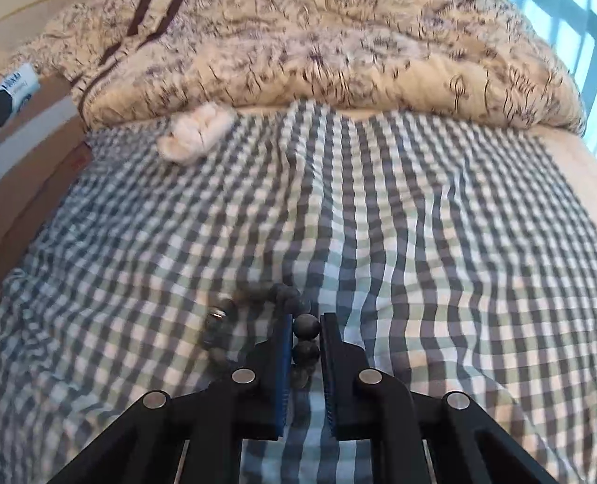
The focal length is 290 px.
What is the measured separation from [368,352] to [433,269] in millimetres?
73

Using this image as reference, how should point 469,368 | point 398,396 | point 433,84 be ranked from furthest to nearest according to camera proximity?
point 433,84 → point 469,368 → point 398,396

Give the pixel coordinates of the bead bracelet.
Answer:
(259, 311)

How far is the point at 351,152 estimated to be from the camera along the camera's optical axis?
0.895 feet

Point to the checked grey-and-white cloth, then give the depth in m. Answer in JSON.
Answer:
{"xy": [400, 222], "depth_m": 0.204}

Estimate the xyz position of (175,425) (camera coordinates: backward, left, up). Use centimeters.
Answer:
(-5.8, 3.1, -4.6)

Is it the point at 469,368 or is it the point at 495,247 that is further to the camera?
the point at 495,247

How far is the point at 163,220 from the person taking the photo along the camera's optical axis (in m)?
0.229

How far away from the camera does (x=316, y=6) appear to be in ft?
1.541

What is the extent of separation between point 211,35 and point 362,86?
0.429 m

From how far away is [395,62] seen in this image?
30.2cm

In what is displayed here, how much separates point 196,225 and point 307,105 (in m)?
0.188

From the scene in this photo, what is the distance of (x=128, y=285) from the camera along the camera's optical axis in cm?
18.8

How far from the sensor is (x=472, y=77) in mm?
271

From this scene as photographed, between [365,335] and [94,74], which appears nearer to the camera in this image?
[365,335]

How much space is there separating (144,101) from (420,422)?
1.613ft

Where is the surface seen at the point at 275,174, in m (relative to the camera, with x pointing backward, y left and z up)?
(-0.253, 0.021, 0.060)

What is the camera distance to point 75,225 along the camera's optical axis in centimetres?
23.4

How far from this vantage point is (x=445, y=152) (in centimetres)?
26.0
